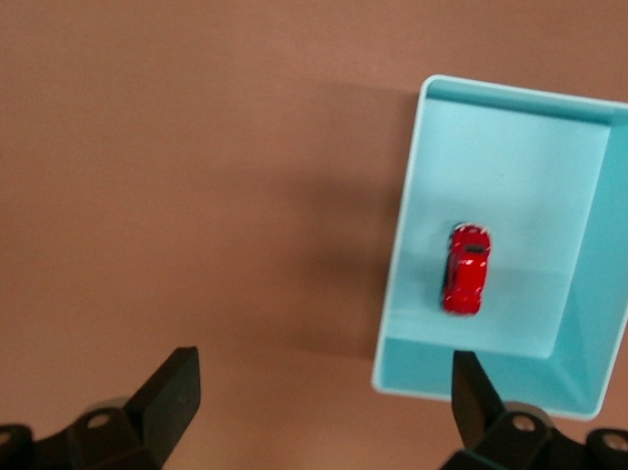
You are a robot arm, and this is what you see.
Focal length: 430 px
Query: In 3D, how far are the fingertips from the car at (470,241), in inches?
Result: About 13.3 in
